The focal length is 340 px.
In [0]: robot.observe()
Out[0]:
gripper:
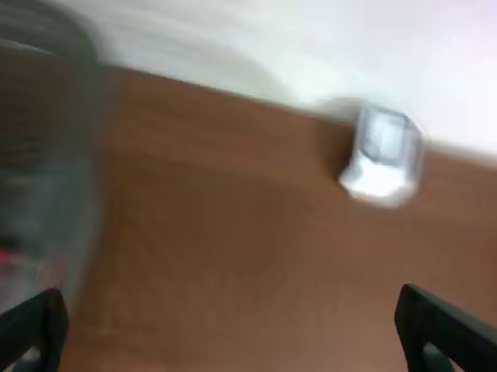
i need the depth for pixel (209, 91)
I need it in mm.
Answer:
~575 millimeters
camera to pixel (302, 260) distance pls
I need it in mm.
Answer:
~495 millimeters
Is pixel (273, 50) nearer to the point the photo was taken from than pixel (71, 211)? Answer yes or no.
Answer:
no
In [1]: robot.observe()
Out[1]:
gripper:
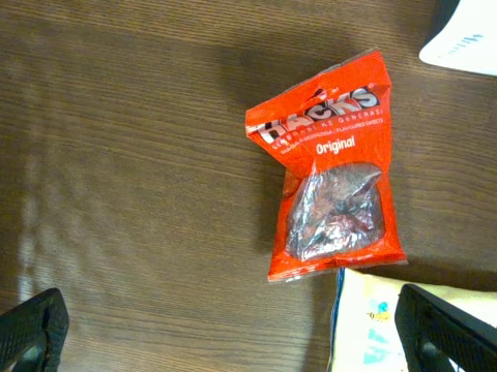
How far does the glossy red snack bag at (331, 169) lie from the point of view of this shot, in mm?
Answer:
~230 millimeters
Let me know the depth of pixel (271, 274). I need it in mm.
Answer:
~268 millimeters
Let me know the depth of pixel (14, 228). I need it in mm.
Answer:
~293 millimeters
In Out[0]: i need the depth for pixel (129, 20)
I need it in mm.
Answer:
~476 millimeters
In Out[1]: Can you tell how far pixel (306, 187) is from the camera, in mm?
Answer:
~231 millimeters
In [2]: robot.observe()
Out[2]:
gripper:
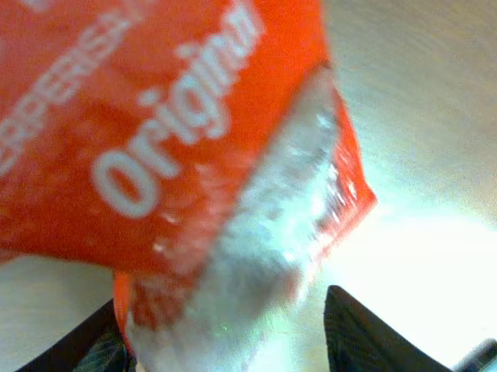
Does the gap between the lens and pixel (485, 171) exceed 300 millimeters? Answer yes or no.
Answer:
no
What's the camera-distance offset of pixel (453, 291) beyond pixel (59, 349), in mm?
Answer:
~193 millimeters
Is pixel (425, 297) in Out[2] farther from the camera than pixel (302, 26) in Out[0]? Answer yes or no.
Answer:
no
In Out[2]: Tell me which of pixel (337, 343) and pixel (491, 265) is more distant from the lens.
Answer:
pixel (491, 265)
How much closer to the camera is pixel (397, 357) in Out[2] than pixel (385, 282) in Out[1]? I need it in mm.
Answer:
203 millimeters
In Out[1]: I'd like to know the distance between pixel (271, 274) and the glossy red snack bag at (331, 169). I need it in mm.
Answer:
~97 millimeters
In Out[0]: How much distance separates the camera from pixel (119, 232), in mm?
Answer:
~445 millimeters
